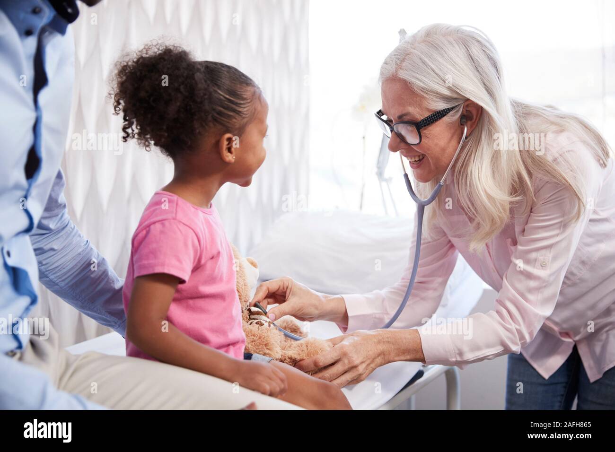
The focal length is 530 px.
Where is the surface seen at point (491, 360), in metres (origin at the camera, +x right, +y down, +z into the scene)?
(0.94, 0.69, 2.68)

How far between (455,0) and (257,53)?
1002 millimetres

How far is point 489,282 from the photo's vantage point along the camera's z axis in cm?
159

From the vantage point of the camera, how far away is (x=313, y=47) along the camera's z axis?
2.85 m

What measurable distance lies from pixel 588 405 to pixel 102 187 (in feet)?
5.43

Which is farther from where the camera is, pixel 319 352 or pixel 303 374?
pixel 319 352

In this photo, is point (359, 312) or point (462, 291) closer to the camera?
point (359, 312)

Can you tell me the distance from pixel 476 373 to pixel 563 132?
5.53 ft

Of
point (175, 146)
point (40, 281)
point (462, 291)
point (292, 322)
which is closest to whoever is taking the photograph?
point (175, 146)

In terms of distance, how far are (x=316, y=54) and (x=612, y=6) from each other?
4.58ft

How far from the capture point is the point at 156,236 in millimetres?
909

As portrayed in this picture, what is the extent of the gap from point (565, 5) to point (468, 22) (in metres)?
0.42

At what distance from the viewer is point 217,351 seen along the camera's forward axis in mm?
908

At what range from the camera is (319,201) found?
3031mm

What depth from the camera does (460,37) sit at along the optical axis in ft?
4.23

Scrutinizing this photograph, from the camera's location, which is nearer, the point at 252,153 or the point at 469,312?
the point at 252,153

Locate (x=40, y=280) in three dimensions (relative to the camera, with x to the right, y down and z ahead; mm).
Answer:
(-613, 125, 1208)

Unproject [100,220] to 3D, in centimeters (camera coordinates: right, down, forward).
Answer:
(-71, -2, 182)

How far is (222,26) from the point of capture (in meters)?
2.23

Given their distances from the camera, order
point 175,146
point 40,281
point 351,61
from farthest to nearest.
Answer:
point 351,61 > point 40,281 > point 175,146

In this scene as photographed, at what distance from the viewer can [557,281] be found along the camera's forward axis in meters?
1.27

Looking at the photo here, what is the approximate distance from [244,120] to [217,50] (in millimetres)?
1325

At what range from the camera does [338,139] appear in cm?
289
